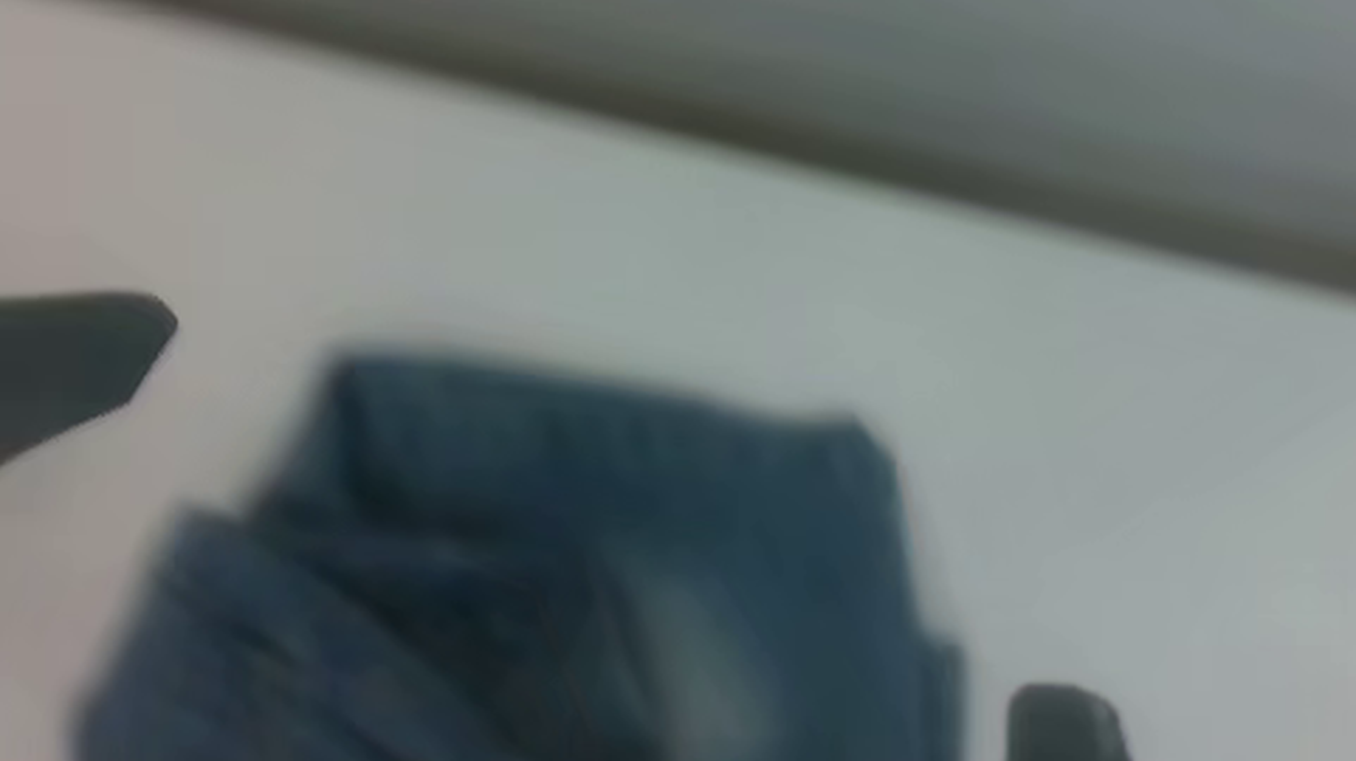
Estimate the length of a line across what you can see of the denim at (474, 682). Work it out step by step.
Real span ≈ 28.8 cm
Endpoints: (102, 682), (957, 682)
Span in pixels = 957 − 102 = 855 px
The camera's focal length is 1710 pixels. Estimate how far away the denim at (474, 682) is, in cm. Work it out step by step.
Distance = focal length × real span ÷ span in pixels = 1710 × 28.8 ÷ 855 = 57.6 cm
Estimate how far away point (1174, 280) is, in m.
0.651
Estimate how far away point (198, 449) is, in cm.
65.9
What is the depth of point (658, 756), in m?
0.579
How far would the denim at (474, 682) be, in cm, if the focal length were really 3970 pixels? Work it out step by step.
Distance = focal length × real span ÷ span in pixels = 3970 × 28.8 ÷ 855 = 133.7 cm
